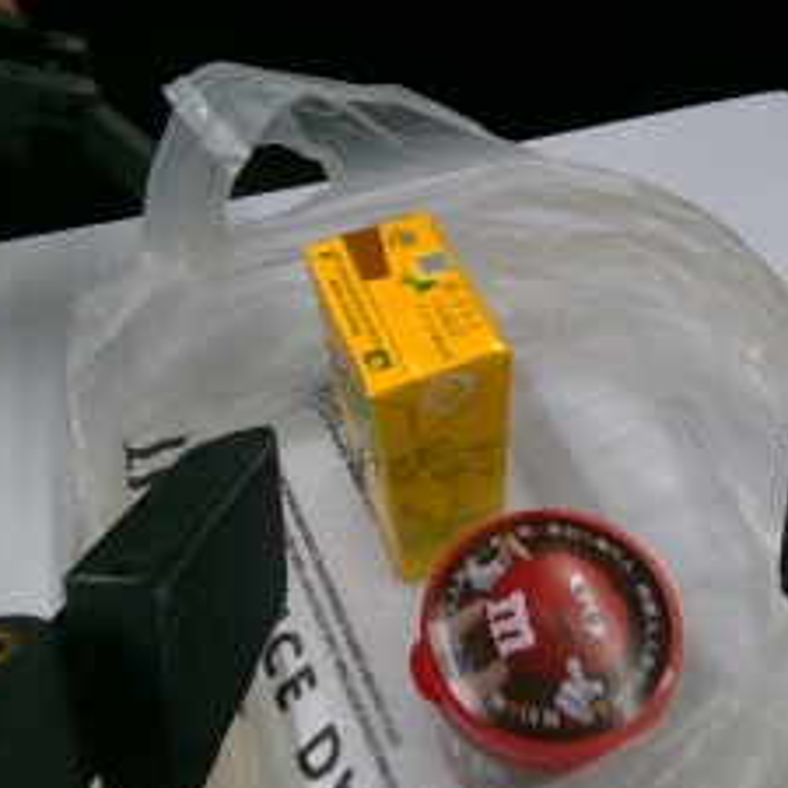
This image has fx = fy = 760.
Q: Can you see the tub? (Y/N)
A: Y
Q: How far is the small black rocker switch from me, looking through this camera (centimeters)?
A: not in the image
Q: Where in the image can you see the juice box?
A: (415, 383)
